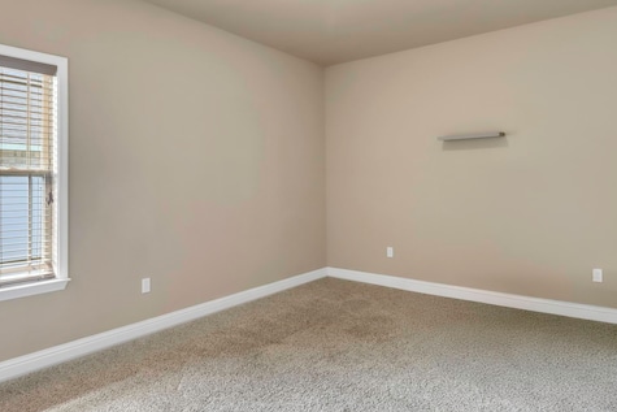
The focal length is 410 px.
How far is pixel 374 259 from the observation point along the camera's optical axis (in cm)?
489

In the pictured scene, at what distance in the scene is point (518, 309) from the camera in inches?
155

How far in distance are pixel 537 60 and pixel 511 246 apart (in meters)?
1.73

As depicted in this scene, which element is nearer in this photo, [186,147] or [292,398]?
[292,398]

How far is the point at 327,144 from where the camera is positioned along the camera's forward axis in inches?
206

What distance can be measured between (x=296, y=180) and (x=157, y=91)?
1.95 meters

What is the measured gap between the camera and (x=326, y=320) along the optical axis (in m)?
3.61

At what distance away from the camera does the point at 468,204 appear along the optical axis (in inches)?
167

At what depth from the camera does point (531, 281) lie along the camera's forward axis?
3924 mm

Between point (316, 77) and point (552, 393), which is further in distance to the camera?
point (316, 77)

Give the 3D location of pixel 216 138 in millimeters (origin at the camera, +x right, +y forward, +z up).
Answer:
(-861, 3804, 629)

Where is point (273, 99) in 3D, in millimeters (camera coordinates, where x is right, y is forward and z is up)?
(-383, 4445, 1155)

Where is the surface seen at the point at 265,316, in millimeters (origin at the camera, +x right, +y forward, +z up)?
(-389, 3696, -993)

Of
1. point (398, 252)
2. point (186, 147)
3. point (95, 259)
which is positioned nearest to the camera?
point (95, 259)

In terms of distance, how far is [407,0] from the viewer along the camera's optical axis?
3280mm

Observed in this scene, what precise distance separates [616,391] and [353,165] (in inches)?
129

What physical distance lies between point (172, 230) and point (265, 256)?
1216mm

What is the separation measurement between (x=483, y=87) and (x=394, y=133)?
1024 millimetres

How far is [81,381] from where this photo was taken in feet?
8.16

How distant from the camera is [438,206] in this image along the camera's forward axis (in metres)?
4.43

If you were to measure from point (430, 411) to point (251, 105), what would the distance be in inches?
124

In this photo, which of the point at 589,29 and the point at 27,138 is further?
the point at 589,29

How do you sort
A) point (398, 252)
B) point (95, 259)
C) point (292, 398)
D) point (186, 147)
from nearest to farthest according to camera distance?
point (292, 398)
point (95, 259)
point (186, 147)
point (398, 252)
